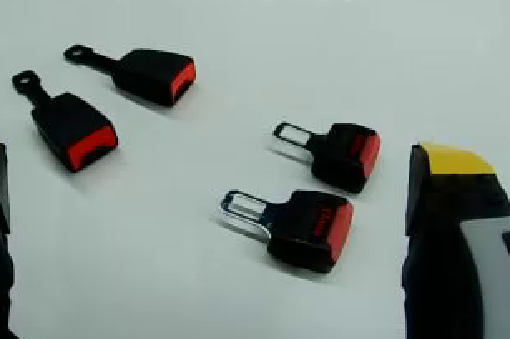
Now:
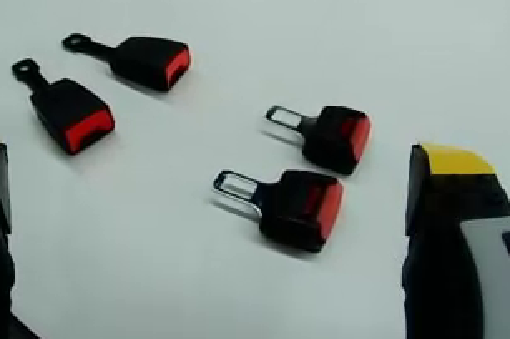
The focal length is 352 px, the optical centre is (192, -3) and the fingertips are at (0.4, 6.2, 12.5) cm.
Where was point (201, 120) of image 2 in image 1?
[206, 135]
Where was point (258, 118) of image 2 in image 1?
[265, 135]
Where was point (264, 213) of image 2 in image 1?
[273, 234]
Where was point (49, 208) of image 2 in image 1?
[50, 223]
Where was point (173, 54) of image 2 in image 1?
[178, 67]
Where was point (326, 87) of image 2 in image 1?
[334, 101]
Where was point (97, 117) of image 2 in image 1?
[100, 134]
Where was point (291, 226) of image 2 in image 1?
[300, 248]
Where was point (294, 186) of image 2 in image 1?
[304, 207]
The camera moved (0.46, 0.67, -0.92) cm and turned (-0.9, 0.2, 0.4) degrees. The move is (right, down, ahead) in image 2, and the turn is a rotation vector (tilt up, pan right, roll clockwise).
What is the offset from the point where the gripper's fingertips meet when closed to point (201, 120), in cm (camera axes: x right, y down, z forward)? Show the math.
Same point in image 1: (206, 135)
Lens distortion: too large to triangulate
Depth ≈ 30.4 cm
Right of the camera ≈ 0.8 cm
Down from the camera ≈ 11.1 cm
Offset = (right, down, depth) − fingertips = (0.8, 11.1, 30.4) − (0.4, 6.2, 12.5) = (0.4, 4.9, 17.9) cm
Between the fingers? no
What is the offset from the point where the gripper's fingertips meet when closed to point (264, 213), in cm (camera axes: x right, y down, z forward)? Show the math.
Same point in image 1: (273, 234)
Lens distortion: too large to triangulate
Depth ≈ 19.6 cm
Right of the camera ≈ 4.7 cm
Down from the camera ≈ 14.2 cm
Offset = (right, down, depth) − fingertips = (4.7, 14.2, 19.6) − (0.4, 6.2, 12.5) = (4.3, 8.0, 7.1) cm
Between the fingers? no
